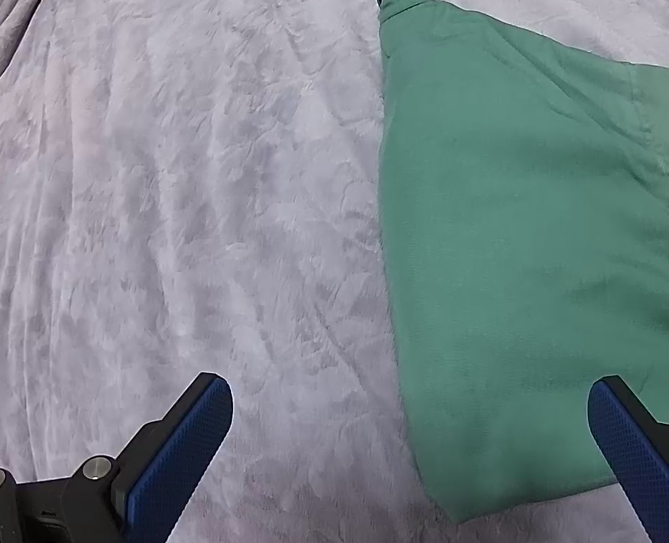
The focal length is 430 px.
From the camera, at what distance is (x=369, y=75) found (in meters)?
0.32

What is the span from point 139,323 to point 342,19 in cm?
30.6

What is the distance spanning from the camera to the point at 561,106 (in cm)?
22.4

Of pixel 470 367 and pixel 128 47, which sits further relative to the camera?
pixel 128 47

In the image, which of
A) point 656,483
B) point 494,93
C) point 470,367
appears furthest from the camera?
point 494,93

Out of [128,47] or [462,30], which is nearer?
[462,30]

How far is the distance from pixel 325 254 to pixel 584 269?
16.3cm

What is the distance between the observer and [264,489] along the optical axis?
25.0 centimetres

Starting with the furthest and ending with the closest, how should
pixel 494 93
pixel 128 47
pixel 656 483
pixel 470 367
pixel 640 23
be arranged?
pixel 128 47 > pixel 640 23 > pixel 494 93 > pixel 470 367 > pixel 656 483

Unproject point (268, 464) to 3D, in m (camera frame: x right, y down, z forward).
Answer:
(-0.046, 0.123, 0.253)

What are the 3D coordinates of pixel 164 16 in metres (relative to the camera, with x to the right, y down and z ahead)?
(-0.208, -0.284, 0.402)

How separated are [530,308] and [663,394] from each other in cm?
10.0

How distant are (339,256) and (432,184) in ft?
0.27

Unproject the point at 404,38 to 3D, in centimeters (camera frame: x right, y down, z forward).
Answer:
(4.4, -16.3, 26.5)

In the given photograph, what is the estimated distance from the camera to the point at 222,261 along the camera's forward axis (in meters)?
0.30

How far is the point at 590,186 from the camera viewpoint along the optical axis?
215 millimetres

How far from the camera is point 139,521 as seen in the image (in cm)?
6.6

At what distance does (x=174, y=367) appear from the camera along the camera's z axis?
284mm

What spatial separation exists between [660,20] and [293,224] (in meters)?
0.40

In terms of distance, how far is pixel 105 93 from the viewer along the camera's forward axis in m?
0.39

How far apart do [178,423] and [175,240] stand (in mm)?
243

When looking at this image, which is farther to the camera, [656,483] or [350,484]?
[350,484]

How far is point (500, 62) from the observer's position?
0.789 feet
